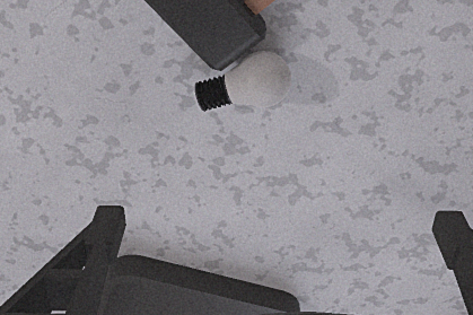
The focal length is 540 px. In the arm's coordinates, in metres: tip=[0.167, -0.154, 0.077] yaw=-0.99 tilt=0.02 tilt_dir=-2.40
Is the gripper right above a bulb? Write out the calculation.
Bulb: pixel (247, 82)
Spot straight below the gripper: (271, 105)
Gap right in the image ≈ -0.009 m
Gap up in the image ≈ 0.010 m
Image right, in the arm's axes = (cos(yaw), sin(yaw)) = (cos(-0.99), sin(-0.99)) = (0.549, -0.836)
Image up, in the arm's axes = (-sin(yaw), cos(yaw)) = (0.836, 0.549)
Move = gap right × image right + gap up × image up = -0.009 × (0.549, -0.836) + 0.010 × (0.836, 0.549) = (0.003, 0.013) m
New position = tip + move = (0.167, -0.154) + (0.003, 0.013) = (0.170, -0.141) m
Length of the move = √(0.003² + 0.013²) = 0.013 m
Lined up (within 0.02 m)? 0.013 < 0.02, so yes
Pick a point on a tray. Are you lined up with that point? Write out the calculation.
Tray: pixel (165, 312)
Spot straight below the gripper: (271, 105)
Gap right in the image ≈ -0.049 m
Gap up in the image ≈ -0.135 m
Image right, in the arm's axes = (cos(yaw), sin(yaw)) = (cos(-0.99), sin(-0.99)) = (0.549, -0.836)
Image up, in the arm's axes = (-sin(yaw), cos(yaw)) = (0.836, 0.549)
Move = gap right × image right + gap up × image up = -0.049 × (0.549, -0.836) + (-0.135) × (0.836, 0.549) = (-0.140, -0.033) m
New position = tip + move = (0.167, -0.154) + (-0.140, -0.033) = (0.027, -0.187) m
Length of the move = √((-0.140)² + (-0.033)²) = 0.144 m
Lined up (within 0.02 m)? 0.144 ≥ 0.02, so no
